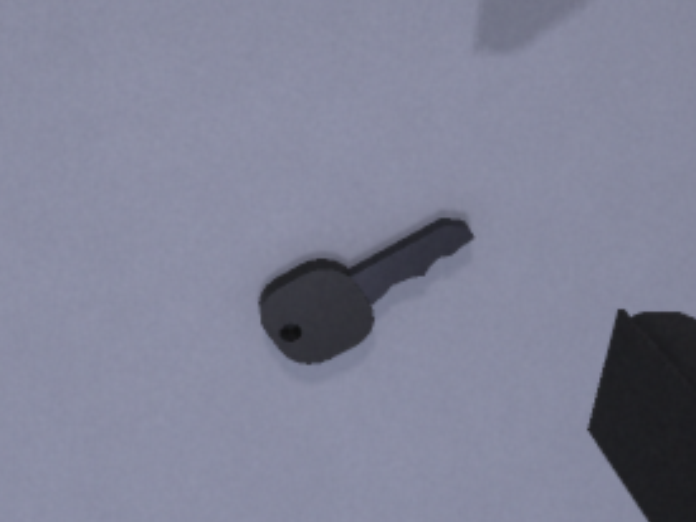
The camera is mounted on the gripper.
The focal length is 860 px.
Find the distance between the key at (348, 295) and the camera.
about 6.1 in
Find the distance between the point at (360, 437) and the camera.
about 6.9 in
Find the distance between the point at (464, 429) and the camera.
about 7.1 in
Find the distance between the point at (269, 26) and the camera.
about 5.2 in
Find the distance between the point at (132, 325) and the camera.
about 6.1 in
